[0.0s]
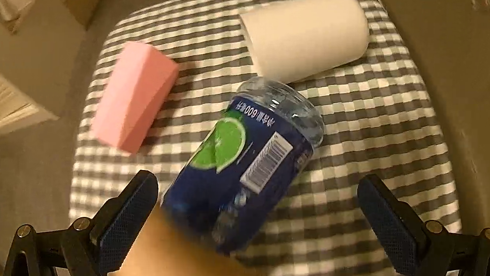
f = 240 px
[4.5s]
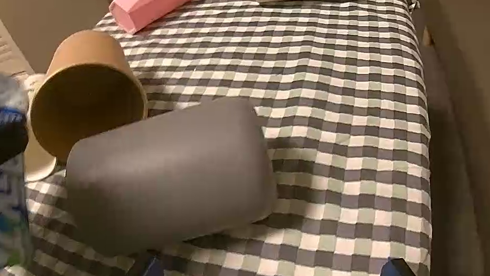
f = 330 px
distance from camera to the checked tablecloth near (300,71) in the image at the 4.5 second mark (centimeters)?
25.4cm.
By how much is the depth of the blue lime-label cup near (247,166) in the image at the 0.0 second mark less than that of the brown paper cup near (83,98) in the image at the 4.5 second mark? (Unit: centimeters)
10.8cm.
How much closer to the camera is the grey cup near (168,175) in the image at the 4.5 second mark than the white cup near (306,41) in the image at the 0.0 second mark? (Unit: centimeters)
3.4cm.
